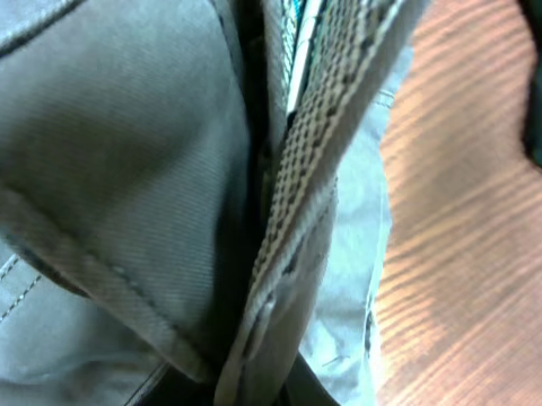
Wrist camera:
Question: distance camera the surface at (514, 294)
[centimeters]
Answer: approx. 27.3 cm

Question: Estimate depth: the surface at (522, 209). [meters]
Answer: approx. 0.283 m

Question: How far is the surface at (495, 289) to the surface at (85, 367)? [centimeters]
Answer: approx. 27.2 cm

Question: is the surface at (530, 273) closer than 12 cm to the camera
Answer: no

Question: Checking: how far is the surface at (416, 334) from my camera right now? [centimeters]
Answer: approx. 24.9 cm

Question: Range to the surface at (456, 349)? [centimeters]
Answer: approx. 25.6 cm

